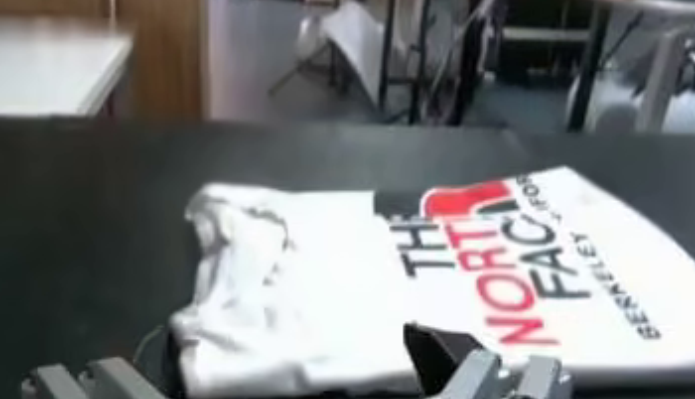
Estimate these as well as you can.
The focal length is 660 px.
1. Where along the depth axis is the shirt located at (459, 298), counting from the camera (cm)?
That's 41.4 cm.
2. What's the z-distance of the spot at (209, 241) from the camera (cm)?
It's roughly 46.3 cm from the lens.
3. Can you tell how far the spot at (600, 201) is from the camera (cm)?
Roughly 53.0 cm.
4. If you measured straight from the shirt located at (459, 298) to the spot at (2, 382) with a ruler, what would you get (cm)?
Just about 27.0 cm.
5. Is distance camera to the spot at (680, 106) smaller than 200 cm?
no
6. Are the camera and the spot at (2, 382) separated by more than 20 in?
no
